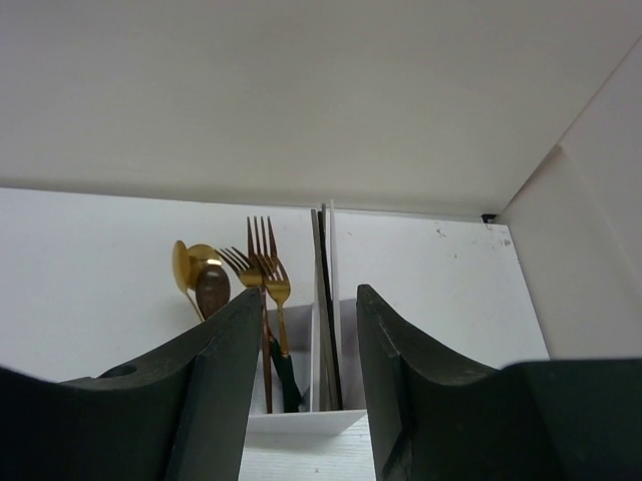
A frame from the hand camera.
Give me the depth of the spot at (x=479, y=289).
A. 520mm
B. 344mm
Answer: A.
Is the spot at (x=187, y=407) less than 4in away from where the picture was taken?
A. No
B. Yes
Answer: B.
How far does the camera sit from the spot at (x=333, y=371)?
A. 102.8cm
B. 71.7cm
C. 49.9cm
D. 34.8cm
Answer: D.
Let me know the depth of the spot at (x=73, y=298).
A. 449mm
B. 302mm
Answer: A.
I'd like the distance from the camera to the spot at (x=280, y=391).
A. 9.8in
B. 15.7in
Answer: B.
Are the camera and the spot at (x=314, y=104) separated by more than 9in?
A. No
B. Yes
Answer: B.
